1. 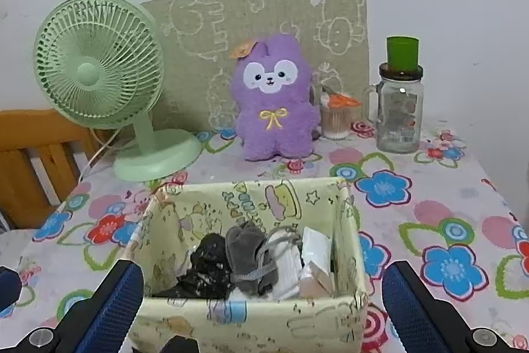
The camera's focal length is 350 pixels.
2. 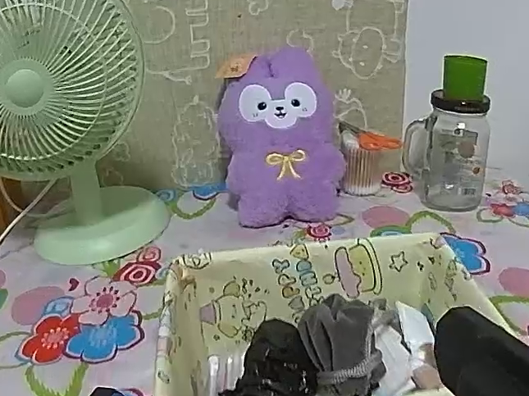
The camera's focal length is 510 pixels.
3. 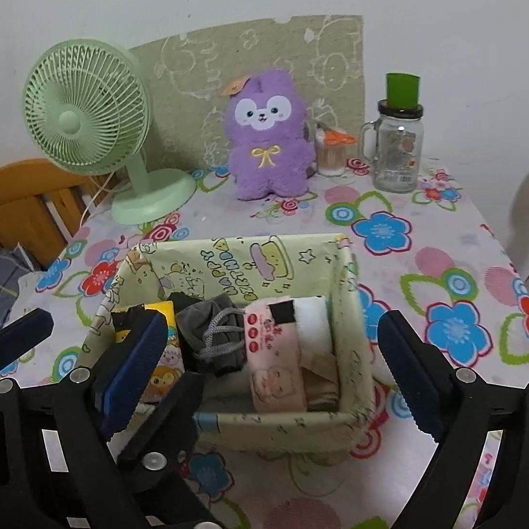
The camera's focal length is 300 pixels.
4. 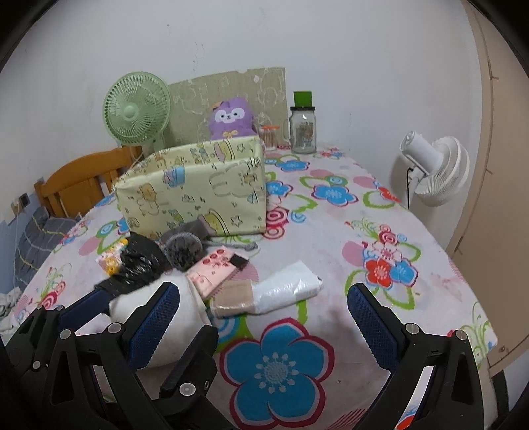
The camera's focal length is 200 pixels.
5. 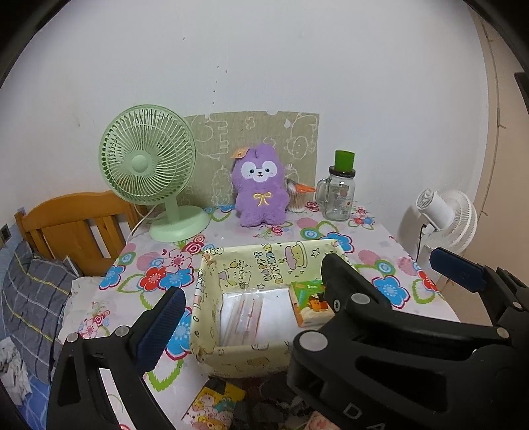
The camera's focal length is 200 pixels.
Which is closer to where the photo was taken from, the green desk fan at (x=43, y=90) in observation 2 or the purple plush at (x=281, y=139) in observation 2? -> The green desk fan is closer to the camera.
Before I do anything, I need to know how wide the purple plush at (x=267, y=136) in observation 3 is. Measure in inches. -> Just about 4.8 in.
